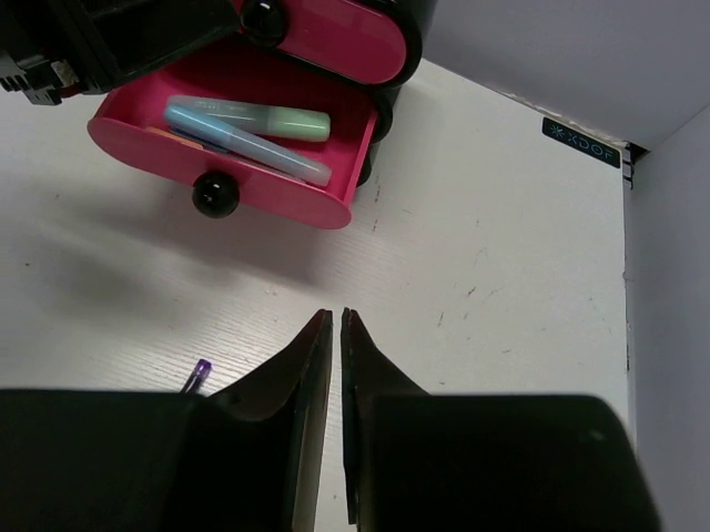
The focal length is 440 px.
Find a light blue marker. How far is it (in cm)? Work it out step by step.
Location: (205, 128)
Edge pixels: (166, 112), (330, 176)
Span in pixels = √((330 − 166)² + (176 − 112)²) = 176 px
Real span ≈ 12.0 cm
Distance from the camera = focal length × real span ÷ span in pixels = 440 × 12.0 ÷ 176 = 30.0 cm
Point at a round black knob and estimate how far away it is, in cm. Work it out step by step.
Location: (215, 193)
Edge pixels: (192, 195), (239, 195)
Span in pixels = 239 − 192 = 47 px
Real span ≈ 2.9 cm
Distance from the camera = focal length × real span ÷ span in pixels = 440 × 2.9 ÷ 47 = 27.1 cm
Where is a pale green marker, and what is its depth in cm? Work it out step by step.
Location: (284, 122)
Edge pixels: (247, 131), (250, 104)
Span in pixels = √((250 − 247)² + (131 − 104)²) = 27 px
Real span ≈ 2.1 cm
Distance from the camera = focal length × real span ÷ span in pixels = 440 × 2.1 ÷ 27 = 34.2 cm
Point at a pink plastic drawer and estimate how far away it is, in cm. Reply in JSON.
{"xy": [227, 71], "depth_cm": 33.0}
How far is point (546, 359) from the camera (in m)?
0.39
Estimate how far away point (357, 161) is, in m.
0.30
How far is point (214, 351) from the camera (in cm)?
31.8
